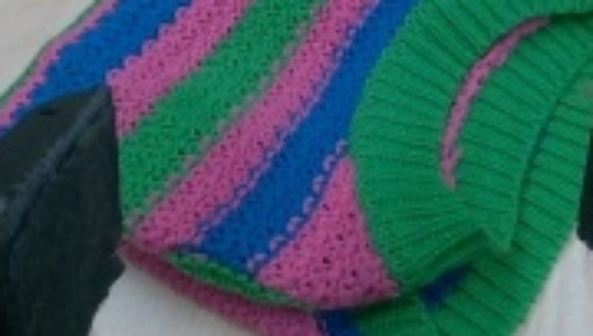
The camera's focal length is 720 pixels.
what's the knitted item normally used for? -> wearing as clothing
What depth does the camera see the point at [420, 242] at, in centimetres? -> Around 16.2 centimeters.
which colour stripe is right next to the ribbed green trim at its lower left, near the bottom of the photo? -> the pink one
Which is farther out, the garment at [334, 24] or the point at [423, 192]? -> The garment at [334, 24].
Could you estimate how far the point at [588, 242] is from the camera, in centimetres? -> Around 10.8 centimeters.
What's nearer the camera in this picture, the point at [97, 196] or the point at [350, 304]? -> The point at [97, 196].
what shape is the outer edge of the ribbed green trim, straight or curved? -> curved
